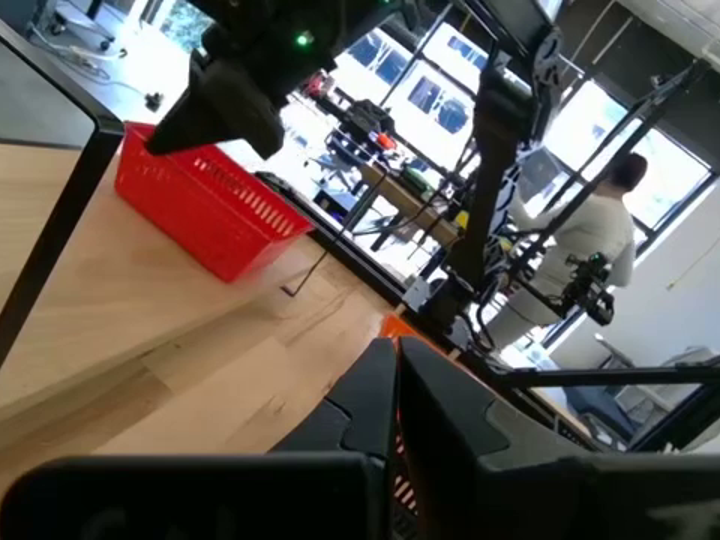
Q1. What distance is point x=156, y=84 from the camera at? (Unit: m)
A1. 3.380 meters

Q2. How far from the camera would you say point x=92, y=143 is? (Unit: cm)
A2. 13.8 centimeters

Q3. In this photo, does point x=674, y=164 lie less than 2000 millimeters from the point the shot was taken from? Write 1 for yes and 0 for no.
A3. 0

